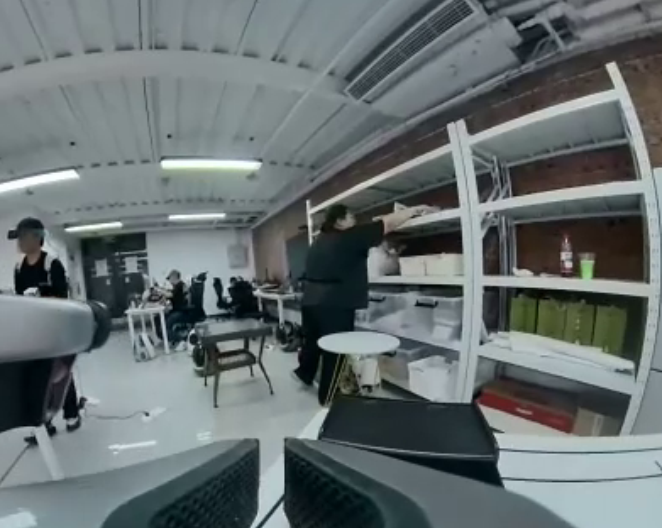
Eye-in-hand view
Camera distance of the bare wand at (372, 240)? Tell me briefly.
The camera can't see the bare wand from here.

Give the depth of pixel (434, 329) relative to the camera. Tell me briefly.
Looks like 1.81 m.

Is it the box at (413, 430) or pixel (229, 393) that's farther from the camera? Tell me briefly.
Pixel (229, 393), by depth.

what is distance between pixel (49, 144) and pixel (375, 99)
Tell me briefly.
Roughly 3.56 m in a straight line.

